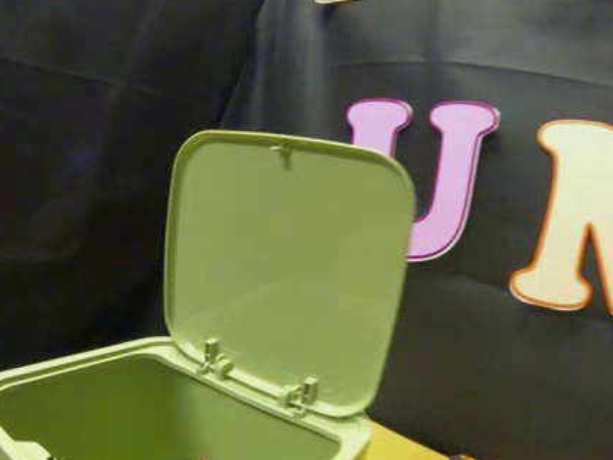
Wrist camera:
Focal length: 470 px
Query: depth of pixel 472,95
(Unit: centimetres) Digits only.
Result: 75.0
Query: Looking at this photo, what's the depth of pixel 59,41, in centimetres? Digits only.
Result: 77.3
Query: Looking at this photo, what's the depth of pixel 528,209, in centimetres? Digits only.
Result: 66.2
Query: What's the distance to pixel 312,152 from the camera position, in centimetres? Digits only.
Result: 31.1
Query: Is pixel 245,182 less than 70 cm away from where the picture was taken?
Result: Yes
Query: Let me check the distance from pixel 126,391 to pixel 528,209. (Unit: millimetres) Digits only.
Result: 625
